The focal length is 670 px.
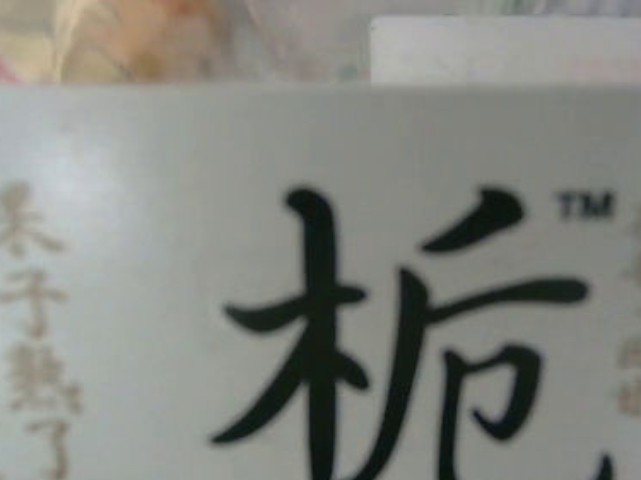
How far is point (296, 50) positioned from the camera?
24.7 cm

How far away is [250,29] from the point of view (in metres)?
0.25

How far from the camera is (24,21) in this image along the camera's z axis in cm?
19.1

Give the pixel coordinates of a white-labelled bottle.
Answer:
(402,321)

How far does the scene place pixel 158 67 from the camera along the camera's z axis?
208 mm

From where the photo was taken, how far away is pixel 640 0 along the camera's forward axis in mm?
233
